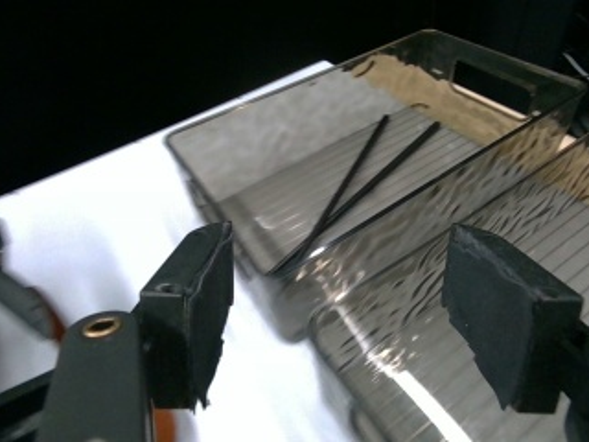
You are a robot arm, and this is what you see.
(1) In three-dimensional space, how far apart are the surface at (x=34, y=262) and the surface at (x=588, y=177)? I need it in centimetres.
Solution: 42.8 cm.
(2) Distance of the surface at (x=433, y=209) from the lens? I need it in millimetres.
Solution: 237 mm.
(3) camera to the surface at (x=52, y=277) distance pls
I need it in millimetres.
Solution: 312 mm.
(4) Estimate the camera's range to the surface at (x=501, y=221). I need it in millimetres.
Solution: 235 mm.
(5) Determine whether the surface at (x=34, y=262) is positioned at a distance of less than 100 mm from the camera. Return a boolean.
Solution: False
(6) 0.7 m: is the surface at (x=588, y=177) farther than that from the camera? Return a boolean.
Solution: False
